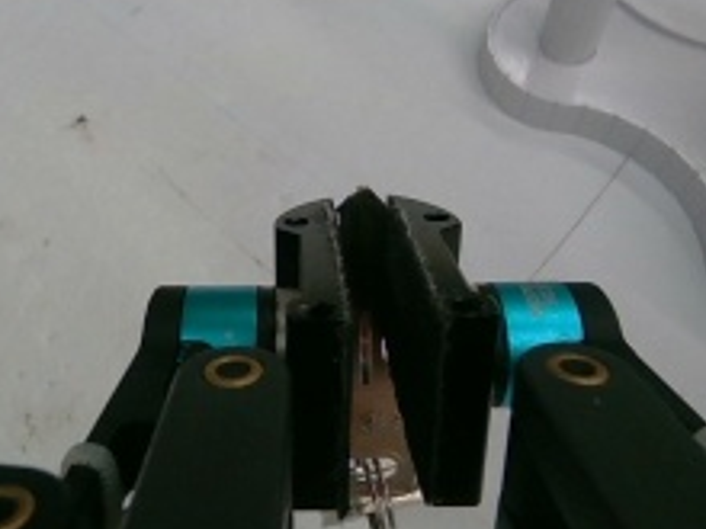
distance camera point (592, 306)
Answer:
8.5 cm.
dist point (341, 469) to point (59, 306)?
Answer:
18.1 cm.
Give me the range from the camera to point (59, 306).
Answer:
23.2 cm.
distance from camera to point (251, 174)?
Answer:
25.0 cm.
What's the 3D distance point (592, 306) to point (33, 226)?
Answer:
21.6 cm.
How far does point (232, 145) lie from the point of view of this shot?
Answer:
25.5 cm.
